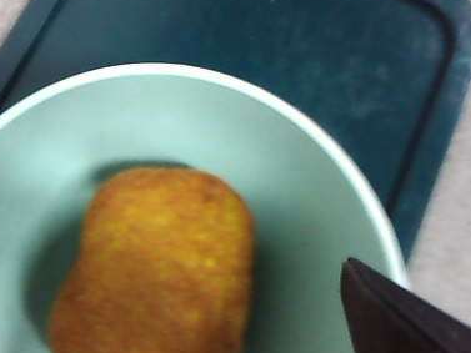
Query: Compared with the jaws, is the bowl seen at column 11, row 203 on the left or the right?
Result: left
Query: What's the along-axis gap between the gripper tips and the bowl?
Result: 50 millimeters
